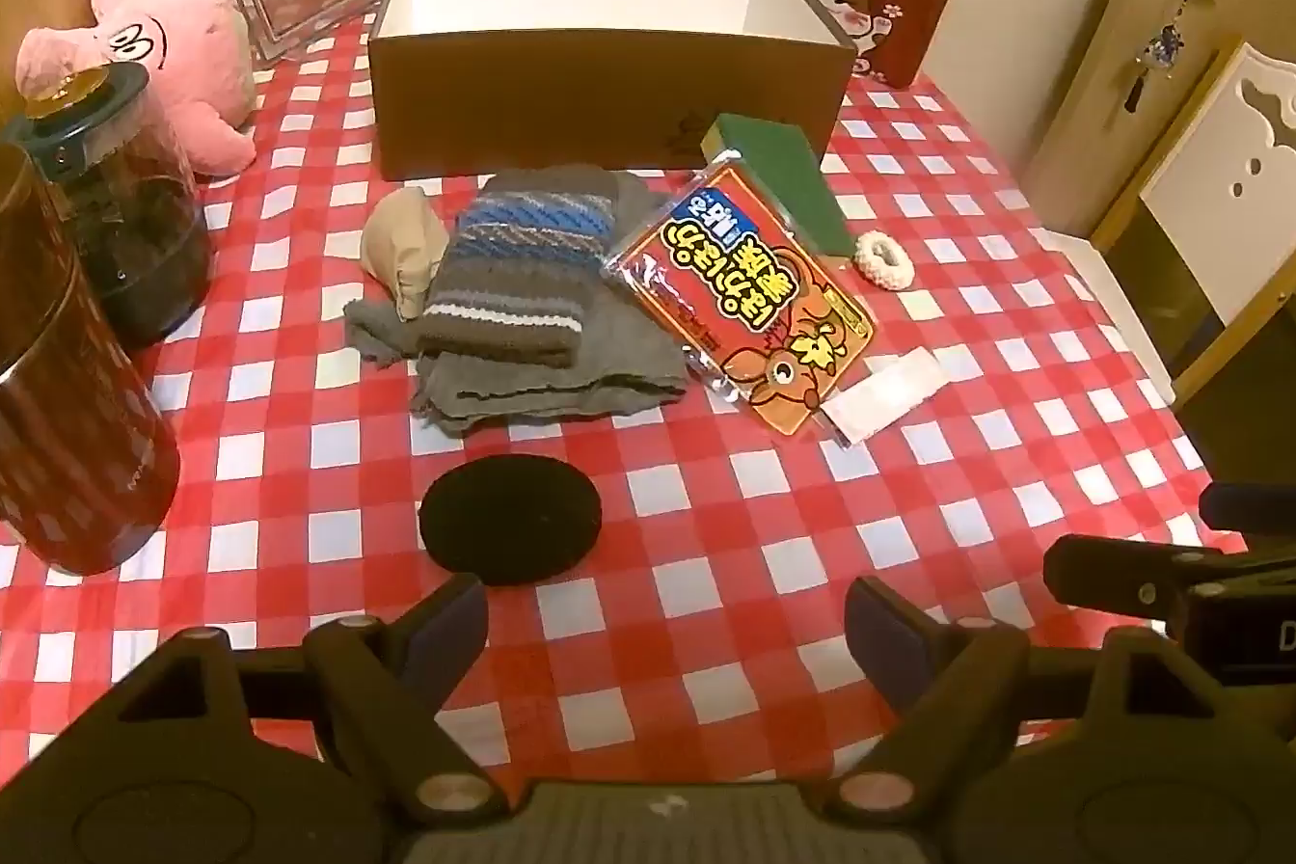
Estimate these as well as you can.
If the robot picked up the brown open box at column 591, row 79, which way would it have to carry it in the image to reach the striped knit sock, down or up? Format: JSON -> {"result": "down"}
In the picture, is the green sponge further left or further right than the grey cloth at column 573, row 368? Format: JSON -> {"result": "right"}
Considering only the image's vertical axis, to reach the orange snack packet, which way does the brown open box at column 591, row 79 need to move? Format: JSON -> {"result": "down"}
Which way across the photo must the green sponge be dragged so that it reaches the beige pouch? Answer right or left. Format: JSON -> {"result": "left"}
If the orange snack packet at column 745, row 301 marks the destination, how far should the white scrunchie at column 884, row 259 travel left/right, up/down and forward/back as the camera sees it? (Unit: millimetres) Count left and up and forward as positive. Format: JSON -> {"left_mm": 114, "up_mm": -48, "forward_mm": -97}
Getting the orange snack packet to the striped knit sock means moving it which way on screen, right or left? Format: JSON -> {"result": "left"}
